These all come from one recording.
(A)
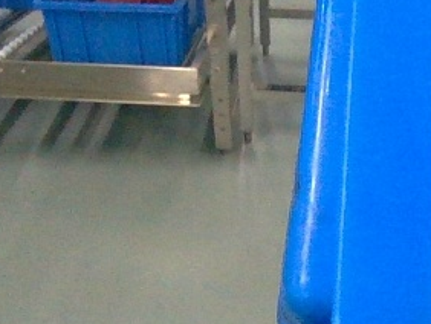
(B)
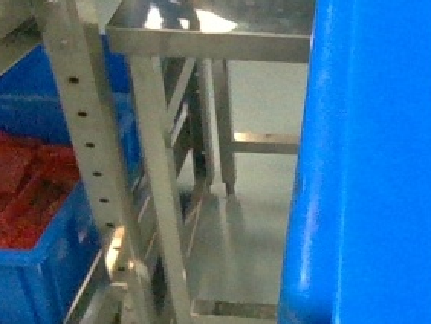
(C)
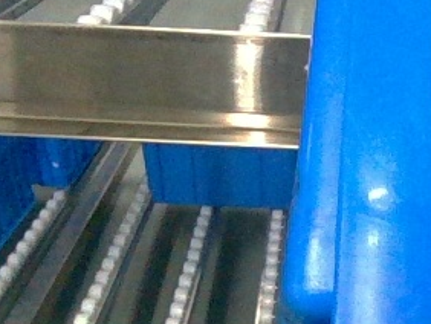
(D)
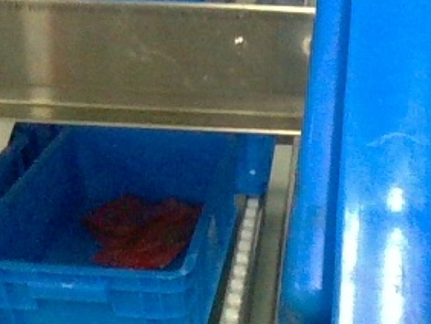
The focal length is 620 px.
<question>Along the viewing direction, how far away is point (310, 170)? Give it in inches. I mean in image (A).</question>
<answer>3.5</answer>
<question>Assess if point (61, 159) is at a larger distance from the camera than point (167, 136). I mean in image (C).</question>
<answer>Yes.</answer>
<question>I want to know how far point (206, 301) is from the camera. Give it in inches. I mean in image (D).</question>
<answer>36.1</answer>
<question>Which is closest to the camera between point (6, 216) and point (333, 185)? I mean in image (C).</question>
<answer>point (333, 185)</answer>
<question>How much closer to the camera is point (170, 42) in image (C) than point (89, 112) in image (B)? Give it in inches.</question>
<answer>11.4</answer>
